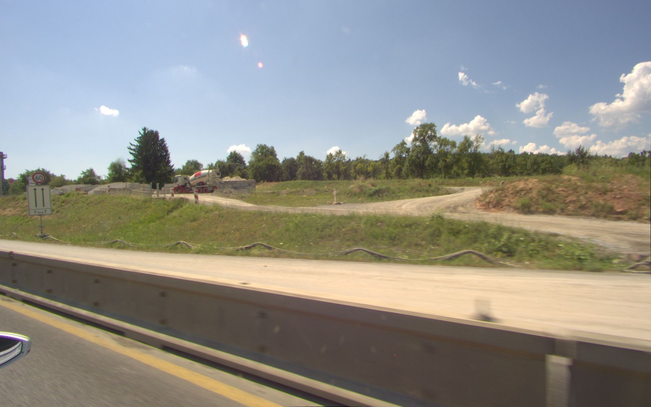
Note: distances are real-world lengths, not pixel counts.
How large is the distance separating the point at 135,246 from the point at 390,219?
1216 cm

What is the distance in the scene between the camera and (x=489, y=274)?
8.47 m

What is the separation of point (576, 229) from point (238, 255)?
13.6m

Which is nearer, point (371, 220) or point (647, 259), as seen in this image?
point (647, 259)

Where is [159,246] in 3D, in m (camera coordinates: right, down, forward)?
(-7.58, 1.61, 15.20)

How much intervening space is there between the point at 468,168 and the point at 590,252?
6235 centimetres

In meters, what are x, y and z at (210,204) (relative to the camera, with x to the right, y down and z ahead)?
(-9.18, -0.40, 26.53)

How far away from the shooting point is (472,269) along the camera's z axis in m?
9.28

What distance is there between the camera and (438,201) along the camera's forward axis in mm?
26934

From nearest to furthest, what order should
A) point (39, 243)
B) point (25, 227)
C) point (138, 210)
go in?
1. point (39, 243)
2. point (138, 210)
3. point (25, 227)

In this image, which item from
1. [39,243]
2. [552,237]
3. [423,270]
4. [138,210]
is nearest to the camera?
[423,270]

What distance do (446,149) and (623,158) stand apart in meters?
54.5

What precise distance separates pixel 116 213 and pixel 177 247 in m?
16.8

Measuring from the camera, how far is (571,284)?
7312 millimetres

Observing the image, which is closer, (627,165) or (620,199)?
(620,199)

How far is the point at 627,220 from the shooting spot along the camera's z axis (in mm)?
15622

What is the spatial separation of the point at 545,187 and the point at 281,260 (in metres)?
16.0

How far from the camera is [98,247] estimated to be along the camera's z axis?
15.7 m

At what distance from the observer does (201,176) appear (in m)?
54.7

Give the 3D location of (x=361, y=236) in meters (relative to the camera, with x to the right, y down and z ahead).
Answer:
(1.62, 1.19, 15.25)

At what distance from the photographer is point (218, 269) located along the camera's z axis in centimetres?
914

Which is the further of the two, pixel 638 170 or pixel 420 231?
pixel 638 170

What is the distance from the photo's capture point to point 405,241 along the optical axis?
1426cm
